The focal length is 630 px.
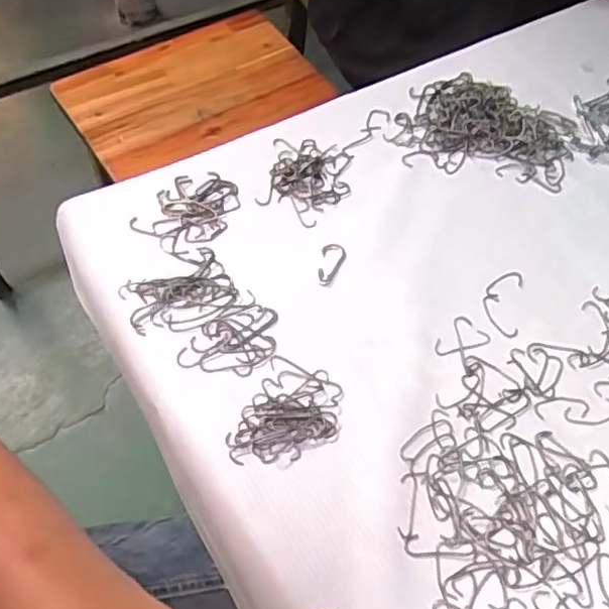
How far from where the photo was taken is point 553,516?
1.214ft

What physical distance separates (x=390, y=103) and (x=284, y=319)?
0.237 meters

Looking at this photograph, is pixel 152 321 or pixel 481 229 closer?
pixel 152 321

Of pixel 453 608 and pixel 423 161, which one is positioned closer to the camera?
pixel 453 608

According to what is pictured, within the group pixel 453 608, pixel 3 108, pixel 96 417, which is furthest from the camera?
pixel 3 108

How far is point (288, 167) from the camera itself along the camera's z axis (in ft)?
1.648

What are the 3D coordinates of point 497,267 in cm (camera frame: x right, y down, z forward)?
(14.4, -2.7, 46.5)

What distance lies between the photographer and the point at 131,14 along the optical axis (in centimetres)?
181.3

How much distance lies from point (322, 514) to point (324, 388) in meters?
0.081

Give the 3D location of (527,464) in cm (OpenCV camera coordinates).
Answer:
(14.0, 10.1, 38.7)

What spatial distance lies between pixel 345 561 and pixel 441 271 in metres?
0.217

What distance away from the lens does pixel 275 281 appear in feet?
1.461

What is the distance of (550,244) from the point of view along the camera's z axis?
0.481 meters

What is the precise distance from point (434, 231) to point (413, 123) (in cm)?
11.7

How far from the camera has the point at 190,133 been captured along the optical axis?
76.6cm

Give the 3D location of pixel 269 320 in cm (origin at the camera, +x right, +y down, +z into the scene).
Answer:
(-2.4, 1.1, 43.1)

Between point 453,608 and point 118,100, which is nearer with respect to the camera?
point 453,608

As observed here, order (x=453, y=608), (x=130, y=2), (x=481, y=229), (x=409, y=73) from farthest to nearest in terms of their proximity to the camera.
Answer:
(x=130, y=2)
(x=409, y=73)
(x=481, y=229)
(x=453, y=608)

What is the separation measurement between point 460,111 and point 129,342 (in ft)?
1.102

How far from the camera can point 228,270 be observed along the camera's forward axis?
0.452 m

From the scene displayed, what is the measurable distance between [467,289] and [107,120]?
506 millimetres

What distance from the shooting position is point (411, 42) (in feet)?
2.465

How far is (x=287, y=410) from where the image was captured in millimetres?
394
